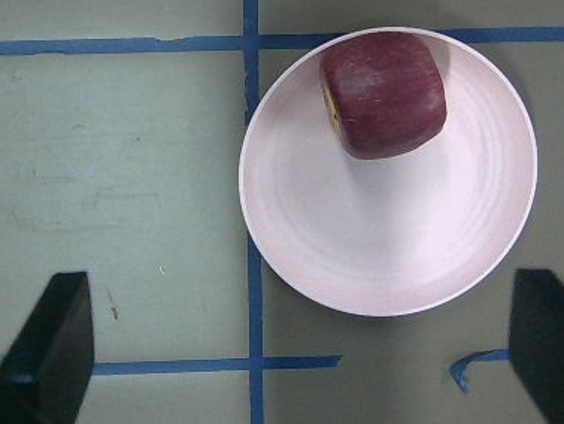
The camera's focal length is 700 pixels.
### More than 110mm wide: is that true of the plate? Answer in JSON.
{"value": true}

